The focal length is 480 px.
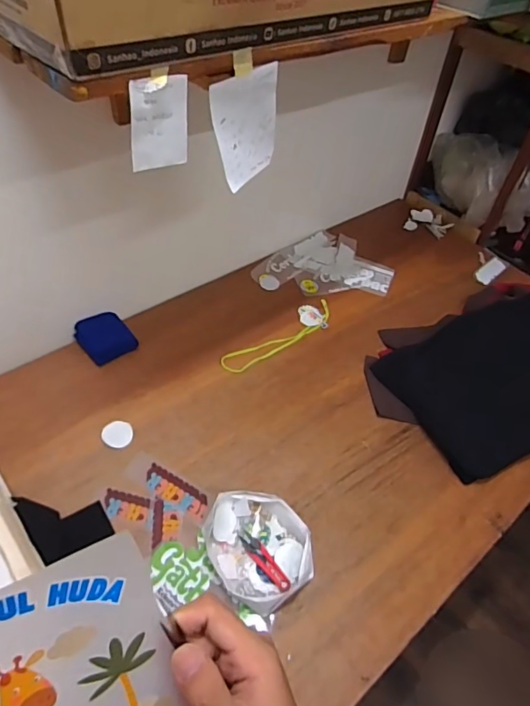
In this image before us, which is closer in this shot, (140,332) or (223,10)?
(223,10)

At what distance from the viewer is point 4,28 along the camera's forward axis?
57.2 centimetres

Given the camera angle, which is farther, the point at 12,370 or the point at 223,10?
the point at 12,370

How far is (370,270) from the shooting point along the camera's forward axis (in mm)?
1407

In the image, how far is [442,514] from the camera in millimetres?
925

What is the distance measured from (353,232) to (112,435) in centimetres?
97.8

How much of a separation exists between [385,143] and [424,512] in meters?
1.123

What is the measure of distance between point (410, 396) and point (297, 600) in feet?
1.637

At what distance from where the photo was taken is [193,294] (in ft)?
4.197

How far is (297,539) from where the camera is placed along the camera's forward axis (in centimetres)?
83.7

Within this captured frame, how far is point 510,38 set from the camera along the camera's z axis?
127.5 centimetres

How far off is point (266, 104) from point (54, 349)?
74.4 centimetres

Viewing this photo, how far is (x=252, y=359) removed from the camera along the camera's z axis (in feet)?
3.723

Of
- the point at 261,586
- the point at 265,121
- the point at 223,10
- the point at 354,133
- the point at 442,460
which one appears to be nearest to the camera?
the point at 223,10

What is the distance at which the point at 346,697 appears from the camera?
724 millimetres

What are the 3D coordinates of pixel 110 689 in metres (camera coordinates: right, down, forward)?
(-0.081, 0.175, 0.250)

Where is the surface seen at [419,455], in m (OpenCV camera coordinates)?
(0.325, 0.215, 1.006)

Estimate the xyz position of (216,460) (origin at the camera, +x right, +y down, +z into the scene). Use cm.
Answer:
(-9.7, 21.3, 95.3)

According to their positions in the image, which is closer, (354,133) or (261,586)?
(261,586)

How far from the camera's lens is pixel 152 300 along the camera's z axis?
122.4cm

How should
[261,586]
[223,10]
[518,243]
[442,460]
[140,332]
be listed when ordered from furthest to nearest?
[518,243]
[140,332]
[442,460]
[261,586]
[223,10]

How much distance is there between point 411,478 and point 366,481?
9.3 centimetres

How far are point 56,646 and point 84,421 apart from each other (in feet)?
2.665
